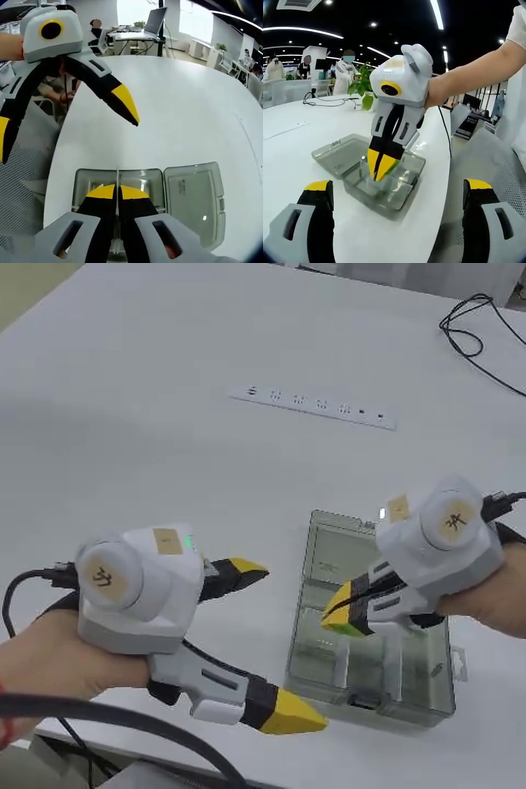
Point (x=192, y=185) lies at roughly 147 mm from the camera.
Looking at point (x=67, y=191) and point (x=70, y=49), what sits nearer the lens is point (x=70, y=49).
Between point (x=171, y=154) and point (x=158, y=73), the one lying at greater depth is point (x=158, y=73).
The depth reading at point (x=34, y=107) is 174 mm.
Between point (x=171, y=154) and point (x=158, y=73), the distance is 341 mm.
